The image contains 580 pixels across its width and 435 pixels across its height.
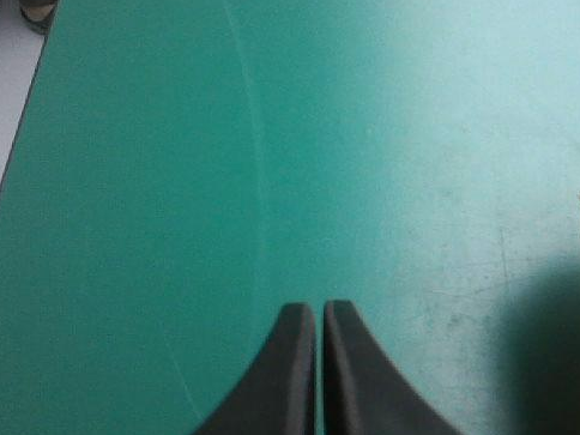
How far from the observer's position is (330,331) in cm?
10.3

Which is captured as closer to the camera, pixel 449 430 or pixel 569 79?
pixel 449 430

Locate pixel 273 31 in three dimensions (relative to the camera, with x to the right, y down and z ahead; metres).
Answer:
(-0.013, -0.145, 0.456)

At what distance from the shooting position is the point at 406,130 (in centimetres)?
40.7

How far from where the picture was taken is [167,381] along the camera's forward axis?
0.374m

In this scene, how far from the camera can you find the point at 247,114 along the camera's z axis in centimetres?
43.3

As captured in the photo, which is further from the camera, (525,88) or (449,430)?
(525,88)

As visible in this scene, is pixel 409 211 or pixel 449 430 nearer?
pixel 449 430

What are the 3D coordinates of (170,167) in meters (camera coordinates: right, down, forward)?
(-0.085, -0.036, 0.427)

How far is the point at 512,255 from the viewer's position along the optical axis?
36.4 centimetres

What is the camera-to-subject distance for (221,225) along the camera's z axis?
405 mm

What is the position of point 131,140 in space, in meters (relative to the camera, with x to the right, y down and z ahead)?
(-0.117, -0.057, 0.441)

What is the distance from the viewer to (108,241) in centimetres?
41.4

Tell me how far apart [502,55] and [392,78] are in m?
0.079

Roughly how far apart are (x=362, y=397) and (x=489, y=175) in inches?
13.01

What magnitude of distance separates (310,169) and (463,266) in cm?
12.0

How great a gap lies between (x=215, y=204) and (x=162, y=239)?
0.139ft

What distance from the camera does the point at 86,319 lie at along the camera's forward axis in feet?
1.301

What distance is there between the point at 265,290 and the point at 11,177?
212 mm

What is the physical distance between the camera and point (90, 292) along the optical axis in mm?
403

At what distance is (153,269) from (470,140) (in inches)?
9.03
